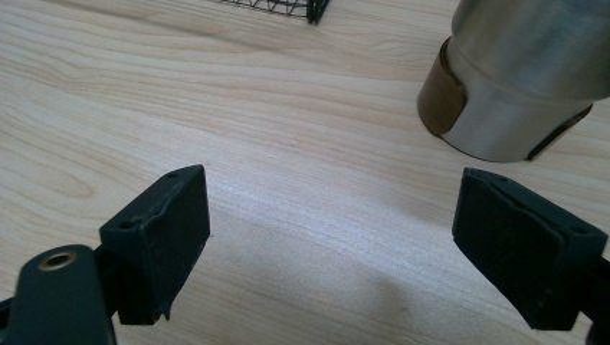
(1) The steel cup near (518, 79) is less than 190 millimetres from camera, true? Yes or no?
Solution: yes
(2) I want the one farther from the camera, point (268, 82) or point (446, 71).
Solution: point (268, 82)
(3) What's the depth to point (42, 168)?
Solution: approx. 139 millimetres
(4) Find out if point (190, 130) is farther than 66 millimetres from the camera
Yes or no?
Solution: yes
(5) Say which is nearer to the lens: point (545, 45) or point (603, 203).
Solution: point (545, 45)
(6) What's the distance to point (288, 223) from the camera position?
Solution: approx. 131 millimetres
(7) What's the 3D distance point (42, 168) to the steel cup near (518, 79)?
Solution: approx. 201 millimetres
